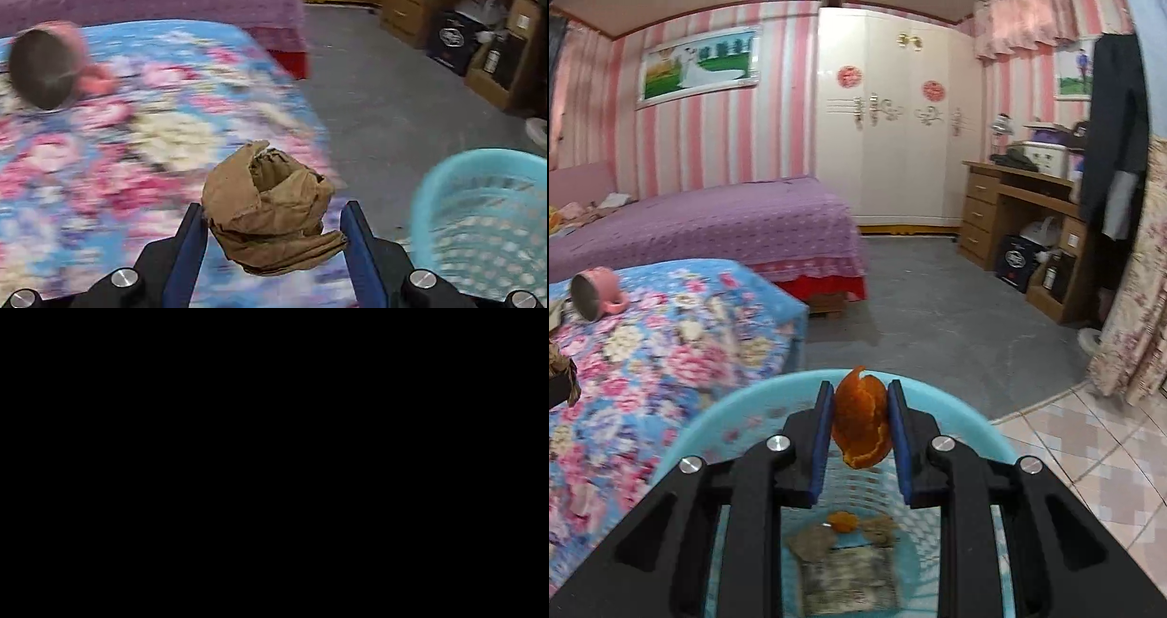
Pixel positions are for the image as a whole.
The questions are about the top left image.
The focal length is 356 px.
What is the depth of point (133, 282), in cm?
7.0
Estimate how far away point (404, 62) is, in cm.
178.5
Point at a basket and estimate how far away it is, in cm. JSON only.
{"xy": [542, 259], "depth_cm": 27.3}
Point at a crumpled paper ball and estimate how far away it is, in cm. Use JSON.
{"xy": [269, 215], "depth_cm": 10.7}
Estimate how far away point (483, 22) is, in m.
1.63
